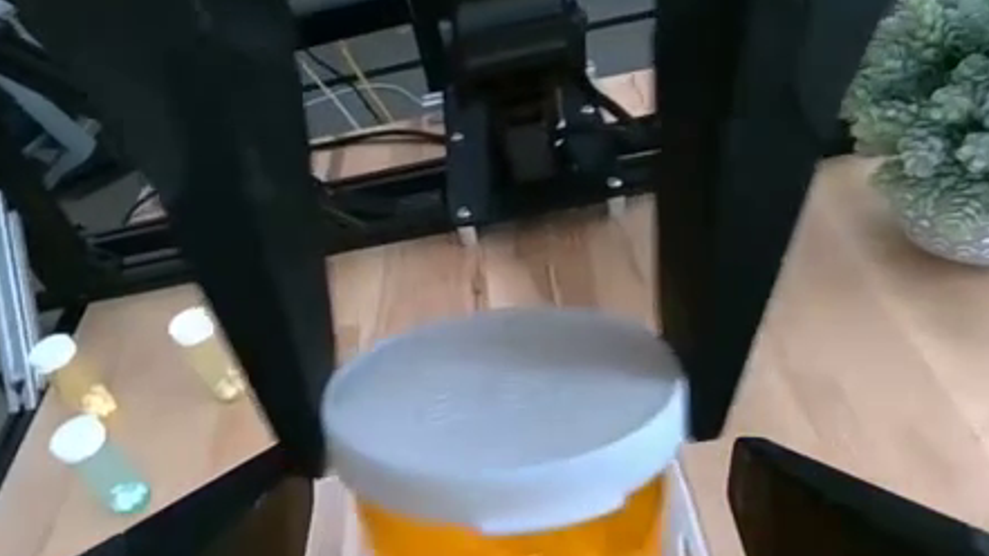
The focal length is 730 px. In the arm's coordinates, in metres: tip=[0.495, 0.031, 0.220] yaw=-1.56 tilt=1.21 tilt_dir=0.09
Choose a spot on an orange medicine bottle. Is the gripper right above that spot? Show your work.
Orange medicine bottle: at (501, 545)
Where the gripper would land: (531, 465)
Error right in the picture ≈ -0.001 m
Error up in the picture ≈ -0.028 m
Picture right, in the arm's axes = (cos(yaw), sin(yaw)) = (cos(-1.56), sin(-1.56)) = (0.011, -1.000)
Picture up, in the arm's axes = (-sin(yaw), cos(yaw)) = (1.000, 0.011)
Move = error right × picture right + error up × picture up = -0.001 × (0.011, -1.000) + (-0.028) × (1.000, 0.011) = (-0.028, 0.001) m
New position = tip + move = (0.495, 0.031) + (-0.028, 0.001) = (0.467, 0.032) m
Distance to move = √((-0.028)² + 0.001²) = 0.028 m
Lined up (within 0.02 m)? 0.028 ≥ 0.02, so no
